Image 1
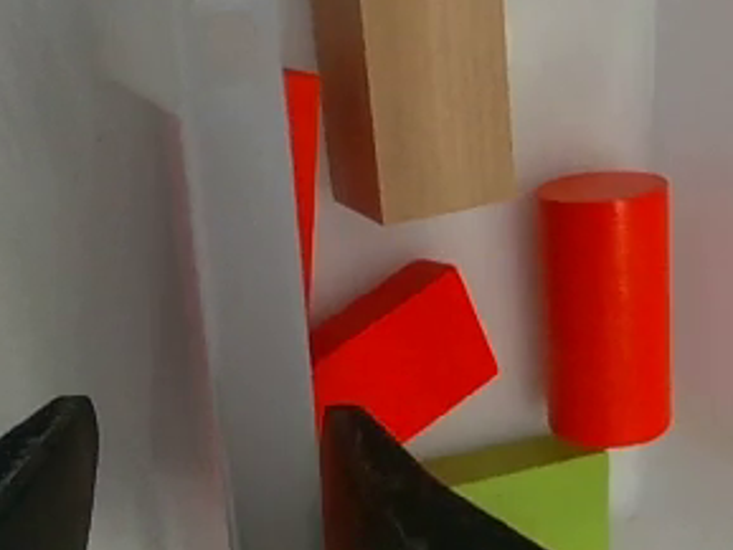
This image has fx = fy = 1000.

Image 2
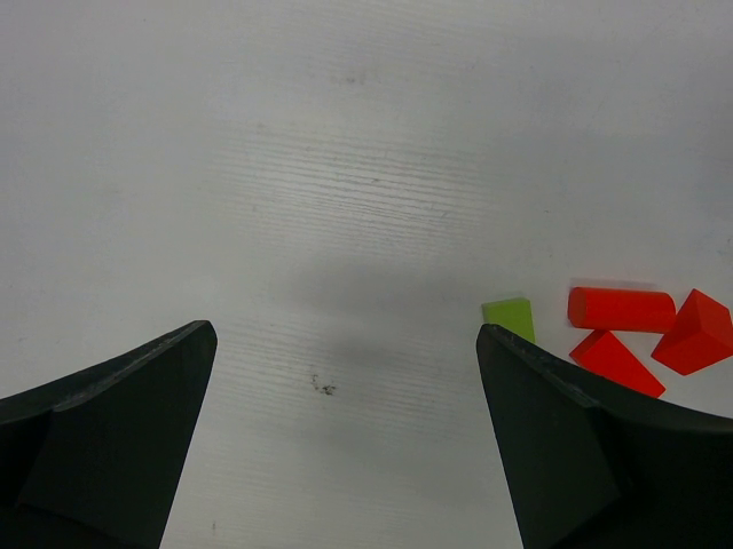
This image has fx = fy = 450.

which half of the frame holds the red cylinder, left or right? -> right
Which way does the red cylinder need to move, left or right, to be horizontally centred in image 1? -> left
